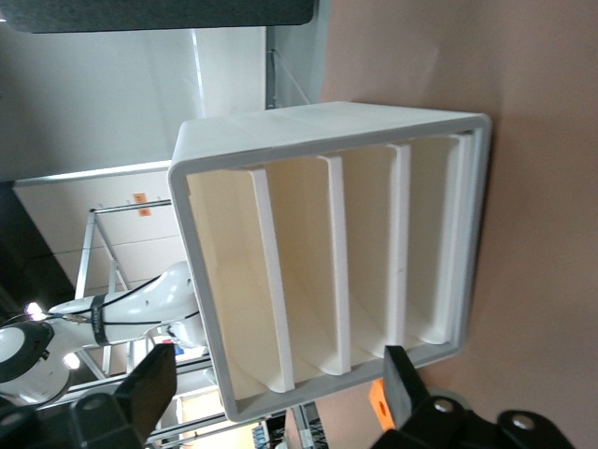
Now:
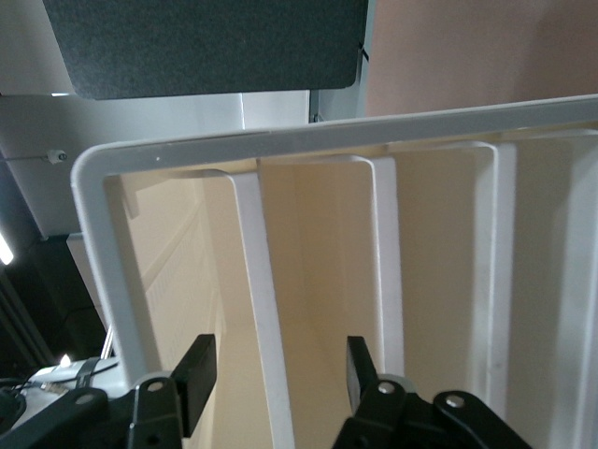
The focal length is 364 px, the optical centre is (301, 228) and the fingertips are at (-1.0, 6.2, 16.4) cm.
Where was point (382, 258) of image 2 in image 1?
[335, 224]
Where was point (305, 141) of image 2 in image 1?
[291, 151]
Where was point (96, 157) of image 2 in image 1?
[180, 165]
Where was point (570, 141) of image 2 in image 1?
[447, 137]
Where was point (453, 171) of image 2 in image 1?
[379, 155]
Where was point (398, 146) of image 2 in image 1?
[343, 149]
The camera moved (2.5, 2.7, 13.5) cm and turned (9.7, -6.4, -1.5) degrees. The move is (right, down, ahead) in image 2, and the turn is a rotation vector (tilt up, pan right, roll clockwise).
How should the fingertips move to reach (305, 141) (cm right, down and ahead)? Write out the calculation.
Same point in image 1: (291, 151)
Lens distortion: small
With the camera's turn undone = (291, 151) rotated by (-9.7, 6.4, 1.5) degrees = (333, 214)
Disparity in y = 214 − 141 = 73 px
Pixels from centre = 214 − 228 = -14 px
Depth = (focal length × move down − pixels from centre × move ahead) ÷ disparity = (364 × 2.7 − (-14) × 13.5) ÷ 73 = (982.8 − (-189)) ÷ 73 = 1171.8 ÷ 73 = 16.1 cm
Right of the camera = (x − centre x) × depth ÷ focal length = (305 − 301) × 16.1 ÷ 364 = 0.2 cm
Down from the camera = (y − centre y) × depth ÷ focal length = (141 − 228) × 16.1 ÷ 364 = -3.8 cm
Offset = (right, down, depth) − fingertips = (0.2, -3.8, 16.1) − (-1.0, 6.2, 16.4) = (1.2, -10.0, -0.3) cm
If I closed now, would that point be between the fingertips? no
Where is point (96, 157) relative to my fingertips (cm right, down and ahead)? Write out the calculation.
Same point in image 1: (180, 165)
Lens distortion: small
With the camera's turn undone = (180, 165) rotated by (-9.7, 6.4, 1.5) degrees = (226, 226)
Disparity in x = 226 − 96 = 130 px
Pixels from centre = 226 − 301 = -75 px
Depth = (focal length × move right − pixels from centre × move ahead) ÷ disparity = (364 × 2.5 − (-75) × 13.5) ÷ 130 = (910 − (-1012.5)) ÷ 130 = 1922.5 ÷ 130 = 14.8 cm
Right of the camera = (x − centre x) × depth ÷ focal length = (96 − 301) × 14.8 ÷ 364 = -8.3 cm
Down from the camera = (y − centre y) × depth ÷ focal length = (157 − 228) × 14.8 ÷ 364 = -2.9 cm
Offset = (right, down, depth) − fingertips = (-8.3, -2.9, 14.8) − (-1.0, 6.2, 16.4) = (-7.3, -9.1, -1.6) cm
If I closed now, would that point be between the fingertips? no
